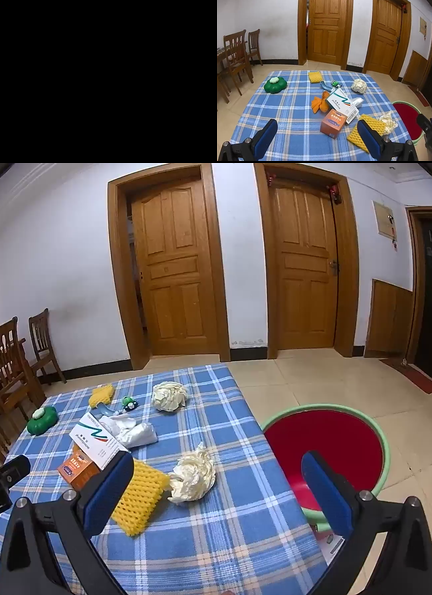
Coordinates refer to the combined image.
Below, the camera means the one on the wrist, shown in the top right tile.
The real-world width of the orange box at (333, 125) is close to 46 millimeters.
In terms of distance to the camera, between the green flower-shaped container at (275, 84) and the white medicine box at (342, 104) the larger belongs to the green flower-shaped container.
From the camera's viewpoint, the closer of the white bag at (357, 101) and the blue scoop at (325, 87) is the white bag.
In camera coordinates, the small green toy at (335, 84) has a depth of 371 millimeters.
